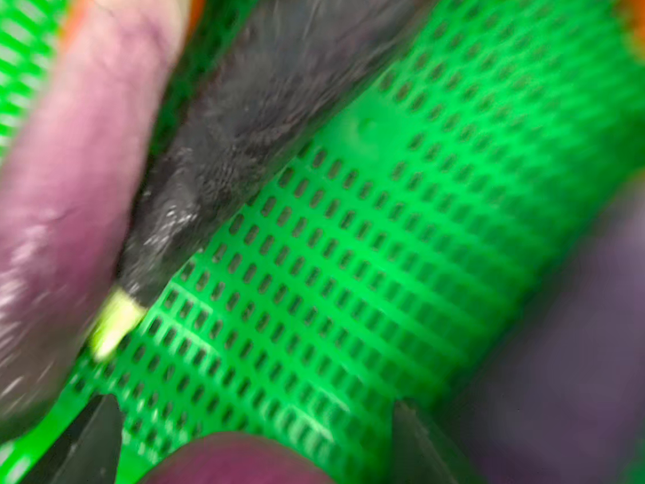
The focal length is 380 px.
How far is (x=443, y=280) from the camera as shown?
0.492ft

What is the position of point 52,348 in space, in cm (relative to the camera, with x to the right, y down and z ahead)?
(-7.6, 2.8, 10.0)

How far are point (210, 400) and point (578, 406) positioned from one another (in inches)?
4.43

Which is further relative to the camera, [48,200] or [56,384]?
[56,384]

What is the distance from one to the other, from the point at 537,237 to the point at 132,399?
0.518ft

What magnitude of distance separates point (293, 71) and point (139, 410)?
0.413 ft

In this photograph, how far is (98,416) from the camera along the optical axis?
73 millimetres

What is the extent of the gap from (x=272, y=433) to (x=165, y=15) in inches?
5.32

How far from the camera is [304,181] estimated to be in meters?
0.14

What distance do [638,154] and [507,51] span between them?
0.06 meters

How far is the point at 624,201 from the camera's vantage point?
0.442ft

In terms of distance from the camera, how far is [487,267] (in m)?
0.15

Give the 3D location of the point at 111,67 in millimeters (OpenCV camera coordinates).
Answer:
(-51, -39, 81)

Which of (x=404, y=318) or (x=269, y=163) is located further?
(x=404, y=318)

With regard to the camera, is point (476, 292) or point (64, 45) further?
point (476, 292)

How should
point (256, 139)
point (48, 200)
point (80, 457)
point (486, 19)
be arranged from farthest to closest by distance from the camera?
1. point (486, 19)
2. point (256, 139)
3. point (48, 200)
4. point (80, 457)

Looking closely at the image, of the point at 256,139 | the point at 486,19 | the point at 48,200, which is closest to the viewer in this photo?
the point at 48,200

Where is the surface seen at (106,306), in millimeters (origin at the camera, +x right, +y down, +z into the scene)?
(-67, 19, 112)

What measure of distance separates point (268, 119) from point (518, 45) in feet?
0.33

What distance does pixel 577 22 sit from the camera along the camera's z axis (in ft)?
0.48

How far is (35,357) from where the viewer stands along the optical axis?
0.10m

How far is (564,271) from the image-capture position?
0.13 metres

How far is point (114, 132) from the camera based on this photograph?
0.284 ft
